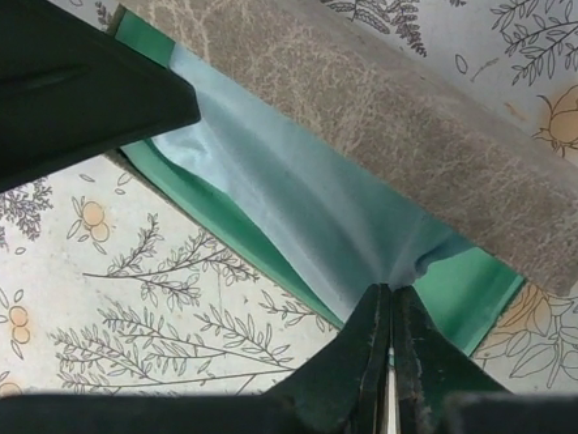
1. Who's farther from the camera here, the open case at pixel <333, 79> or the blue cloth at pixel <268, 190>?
The blue cloth.
